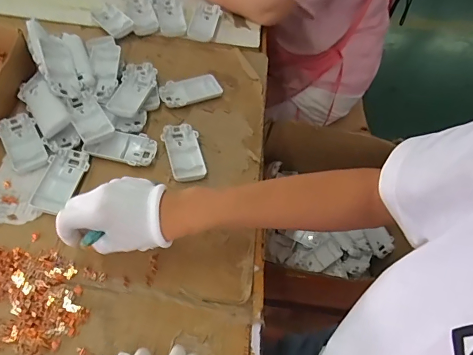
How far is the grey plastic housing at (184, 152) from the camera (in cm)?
55.4
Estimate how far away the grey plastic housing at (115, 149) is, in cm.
54.2
